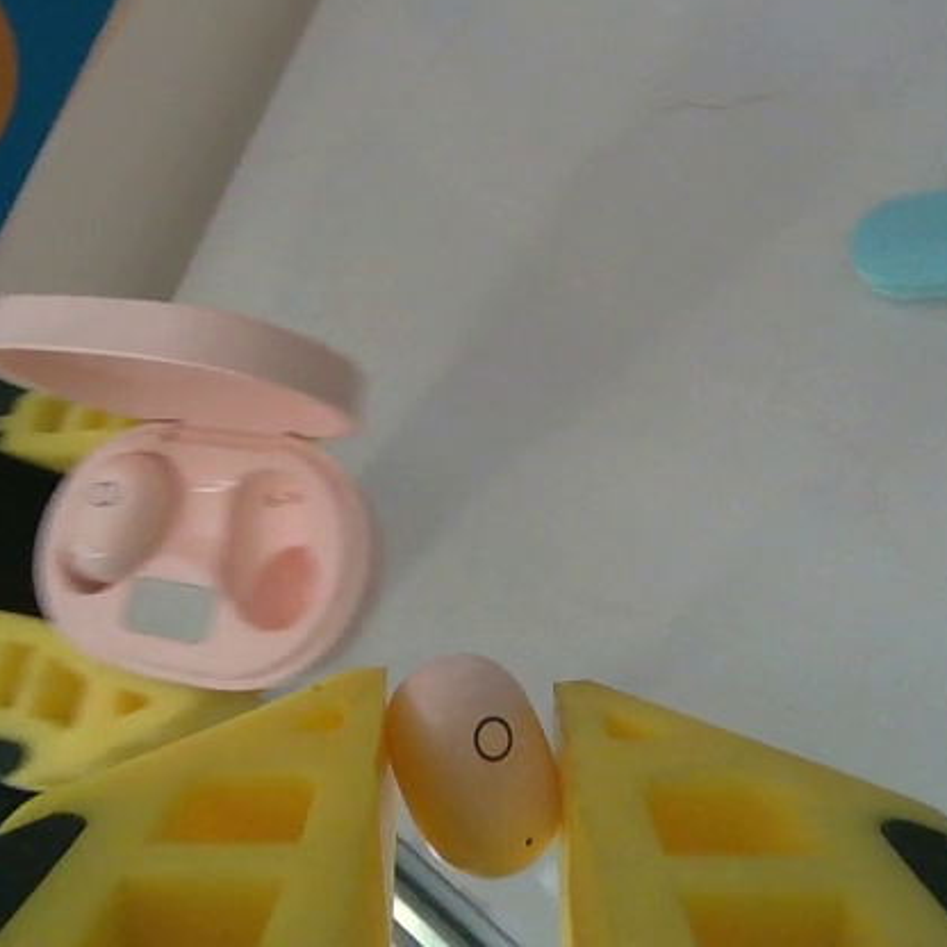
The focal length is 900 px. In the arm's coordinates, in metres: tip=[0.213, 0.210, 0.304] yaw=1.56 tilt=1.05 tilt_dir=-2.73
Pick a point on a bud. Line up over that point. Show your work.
Bud: pixel (474, 761)
Going straight down, the gripper lands at: (479, 720)
Offset right in the image ≈ 0.006 m
Offset up in the image ≈ -0.004 m
Image right, in the arm's axes = (cos(yaw), sin(yaw)) = (cos(1.56), sin(1.56)) = (0.011, 1.000)
Image up, in the arm's axes = (-sin(yaw), cos(yaw)) = (-1.000, 0.011)
Move = offset right × image right + offset up × image up = 0.006 × (0.011, 1.000) + (-0.004) × (-1.000, 0.011) = (0.004, 0.006) m
Goal = tip + move = (0.213, 0.210) + (0.004, 0.006) = (0.217, 0.216) m
Distance to move = √(0.004² + 0.006²) = 0.007 m
Lined up before moving (within 0.02 m)? 0.007 < 0.02, so yes
